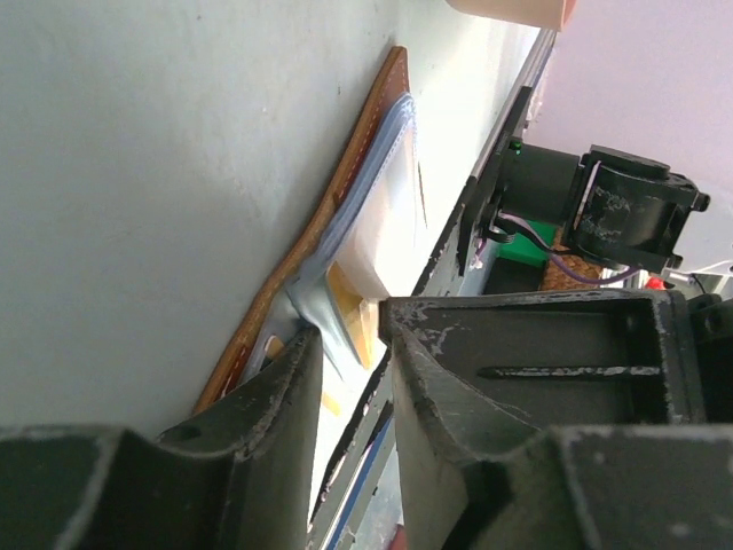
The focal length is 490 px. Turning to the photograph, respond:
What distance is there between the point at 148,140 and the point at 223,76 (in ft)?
0.06

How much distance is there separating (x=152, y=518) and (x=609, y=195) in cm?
39.4

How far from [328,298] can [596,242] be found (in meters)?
0.32

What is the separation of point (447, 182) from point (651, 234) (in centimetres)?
18.6

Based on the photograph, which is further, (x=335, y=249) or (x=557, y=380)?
(x=557, y=380)

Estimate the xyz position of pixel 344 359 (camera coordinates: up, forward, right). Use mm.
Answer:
(-28, 164, -8)

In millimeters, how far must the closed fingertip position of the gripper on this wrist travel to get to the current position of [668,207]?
310

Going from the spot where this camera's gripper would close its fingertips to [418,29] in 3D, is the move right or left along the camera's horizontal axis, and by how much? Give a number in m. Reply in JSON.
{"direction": "right", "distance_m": 0.021}

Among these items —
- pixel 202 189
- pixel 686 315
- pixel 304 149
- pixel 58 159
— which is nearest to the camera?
pixel 58 159

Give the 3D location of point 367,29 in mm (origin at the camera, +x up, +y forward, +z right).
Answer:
(62, 125, 0)

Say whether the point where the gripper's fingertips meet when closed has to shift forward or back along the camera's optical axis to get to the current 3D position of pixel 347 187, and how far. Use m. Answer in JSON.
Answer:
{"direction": "back", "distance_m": 0.021}

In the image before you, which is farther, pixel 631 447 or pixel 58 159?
pixel 58 159

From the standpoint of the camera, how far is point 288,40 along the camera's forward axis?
0.310 ft

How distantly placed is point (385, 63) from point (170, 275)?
0.09m

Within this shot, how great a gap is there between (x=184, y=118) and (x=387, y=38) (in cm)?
8.4

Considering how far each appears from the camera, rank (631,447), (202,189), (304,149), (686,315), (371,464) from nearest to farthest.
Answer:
(631,447) < (202,189) < (304,149) < (686,315) < (371,464)

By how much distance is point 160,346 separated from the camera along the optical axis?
0.09 metres

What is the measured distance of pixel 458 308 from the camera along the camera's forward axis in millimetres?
156

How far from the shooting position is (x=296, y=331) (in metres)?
0.13

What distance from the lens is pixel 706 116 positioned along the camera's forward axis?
626 millimetres

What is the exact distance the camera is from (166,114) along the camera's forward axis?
2.83 inches

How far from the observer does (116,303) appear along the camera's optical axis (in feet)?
0.24

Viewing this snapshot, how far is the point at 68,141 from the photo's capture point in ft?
0.19

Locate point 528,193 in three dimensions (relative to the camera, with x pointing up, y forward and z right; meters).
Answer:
(0.067, 0.407, 0.133)

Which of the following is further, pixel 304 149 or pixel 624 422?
pixel 624 422

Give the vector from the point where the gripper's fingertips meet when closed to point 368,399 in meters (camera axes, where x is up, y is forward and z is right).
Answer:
(-0.047, 0.110, 0.005)

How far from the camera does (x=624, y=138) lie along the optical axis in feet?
2.25
